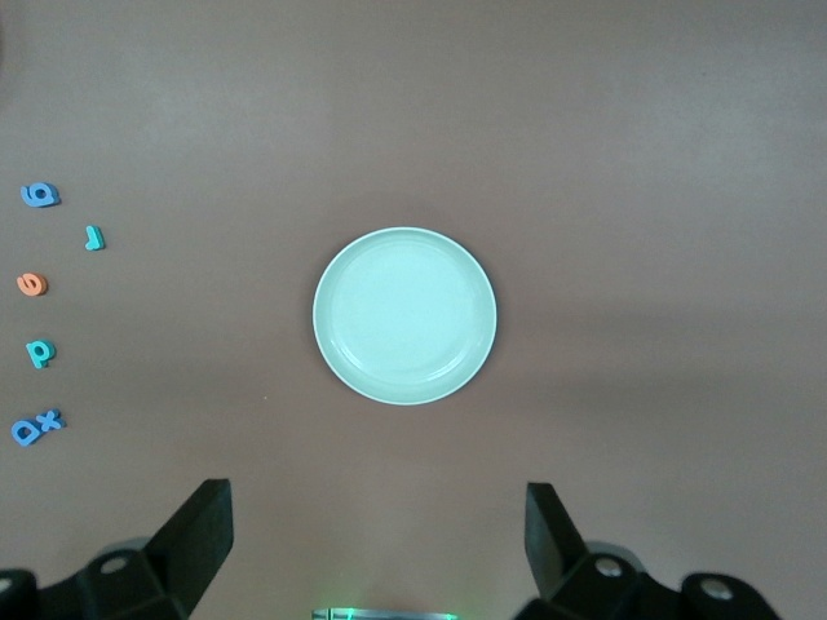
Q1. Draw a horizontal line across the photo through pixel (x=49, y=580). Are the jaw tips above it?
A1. Yes.

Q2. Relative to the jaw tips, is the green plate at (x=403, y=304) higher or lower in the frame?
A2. Higher.

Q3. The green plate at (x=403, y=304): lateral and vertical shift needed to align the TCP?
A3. Right by 0.0 inches, up by 0.9 inches.

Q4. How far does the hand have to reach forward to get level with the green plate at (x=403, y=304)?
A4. 15.6 inches.

